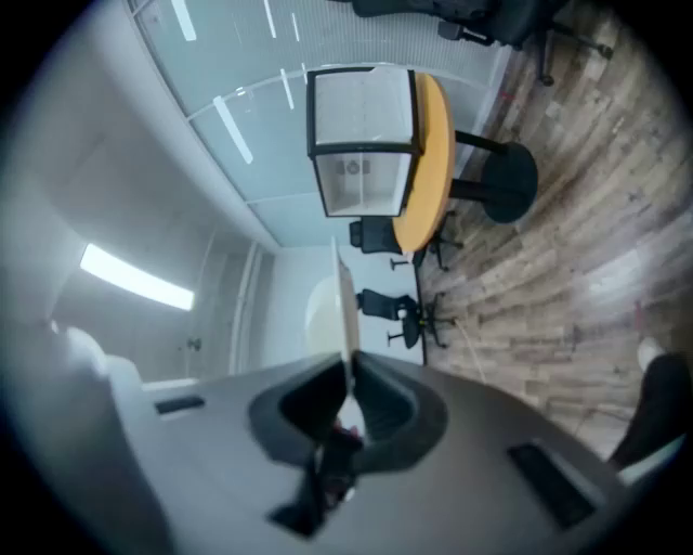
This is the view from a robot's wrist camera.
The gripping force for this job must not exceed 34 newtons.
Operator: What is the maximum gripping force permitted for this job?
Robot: The maximum permitted gripping force is 34 newtons.
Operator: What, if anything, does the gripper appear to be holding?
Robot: The gripper appears to be holding a thin, rounded, off-white object between its dark fingers.
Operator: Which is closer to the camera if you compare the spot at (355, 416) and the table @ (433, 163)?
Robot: the table @ (433, 163)
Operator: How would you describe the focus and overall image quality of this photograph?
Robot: Somewhat soft, with fisheye distortion and dark corners.
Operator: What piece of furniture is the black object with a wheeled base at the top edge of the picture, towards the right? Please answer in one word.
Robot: Chair
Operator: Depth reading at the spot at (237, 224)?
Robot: about 2.07 m
